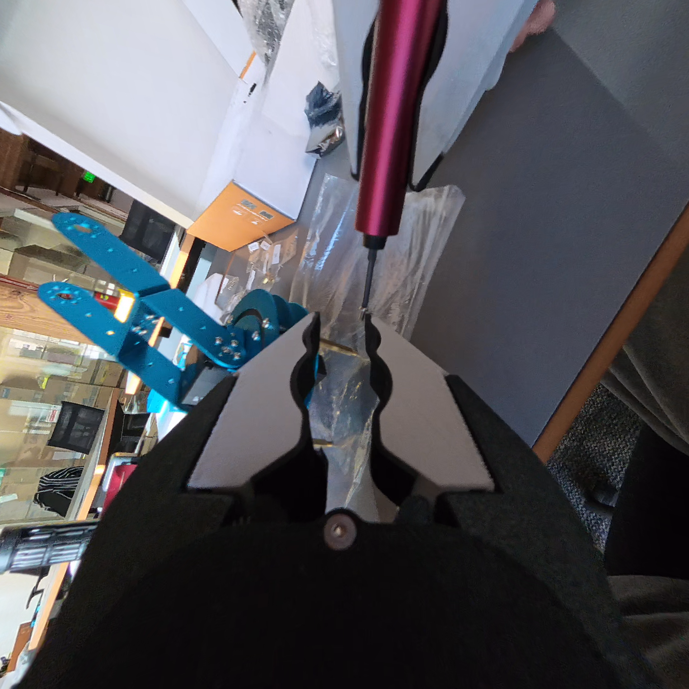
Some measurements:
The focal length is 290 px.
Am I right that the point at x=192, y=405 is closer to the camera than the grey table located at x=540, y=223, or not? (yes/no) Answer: No
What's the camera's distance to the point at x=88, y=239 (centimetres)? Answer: 16.1cm
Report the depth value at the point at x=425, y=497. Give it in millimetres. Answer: 63mm
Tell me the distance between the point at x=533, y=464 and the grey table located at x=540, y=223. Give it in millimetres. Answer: 132mm
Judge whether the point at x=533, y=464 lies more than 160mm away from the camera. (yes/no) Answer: No
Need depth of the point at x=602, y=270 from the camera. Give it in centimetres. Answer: 12.3cm
